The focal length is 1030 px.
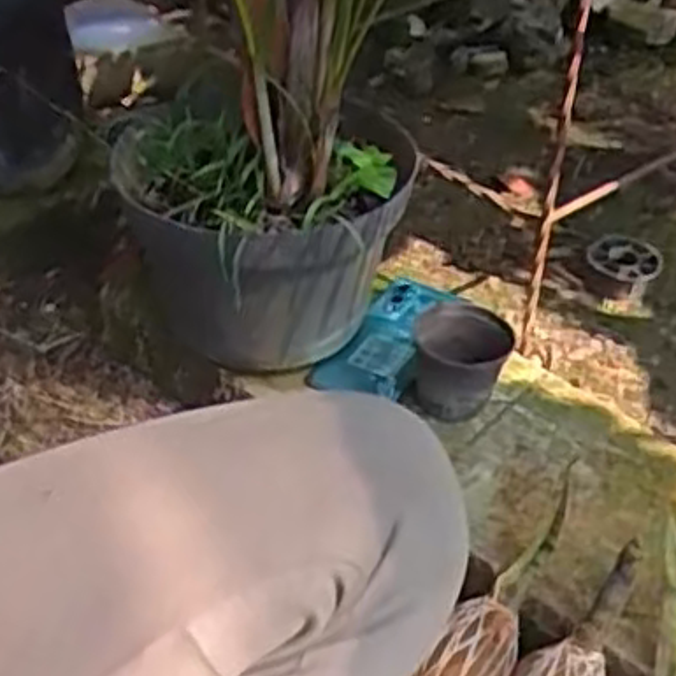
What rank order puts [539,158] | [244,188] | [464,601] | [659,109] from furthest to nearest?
[659,109]
[539,158]
[244,188]
[464,601]

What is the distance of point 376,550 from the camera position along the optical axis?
0.45m

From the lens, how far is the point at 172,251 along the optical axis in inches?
29.04

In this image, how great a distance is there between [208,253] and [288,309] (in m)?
0.08

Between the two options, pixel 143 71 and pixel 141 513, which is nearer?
pixel 141 513

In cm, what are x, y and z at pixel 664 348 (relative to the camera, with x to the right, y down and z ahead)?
(31.2, 1.1, 100.7)

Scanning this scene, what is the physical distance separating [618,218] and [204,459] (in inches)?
32.77

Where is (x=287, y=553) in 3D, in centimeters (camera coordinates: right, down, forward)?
(-2.1, 9.1, 42.9)

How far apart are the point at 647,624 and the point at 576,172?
73.4 centimetres

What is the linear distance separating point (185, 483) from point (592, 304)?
0.69 metres

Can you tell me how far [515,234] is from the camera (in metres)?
1.12

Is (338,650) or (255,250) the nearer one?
(338,650)

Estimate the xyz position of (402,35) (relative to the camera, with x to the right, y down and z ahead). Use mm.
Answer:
(95, -445, 1570)

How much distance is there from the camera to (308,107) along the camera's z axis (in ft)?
2.35

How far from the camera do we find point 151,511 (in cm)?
44.7

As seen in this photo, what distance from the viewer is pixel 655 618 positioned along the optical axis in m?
0.65

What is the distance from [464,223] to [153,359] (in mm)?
412

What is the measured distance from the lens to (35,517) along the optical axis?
460 mm

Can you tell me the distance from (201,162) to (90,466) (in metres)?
0.35

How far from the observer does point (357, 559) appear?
17.38 inches

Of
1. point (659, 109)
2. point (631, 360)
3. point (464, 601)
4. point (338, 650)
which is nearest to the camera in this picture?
point (338, 650)

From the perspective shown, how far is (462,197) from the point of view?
46.33 inches

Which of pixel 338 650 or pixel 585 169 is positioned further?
pixel 585 169
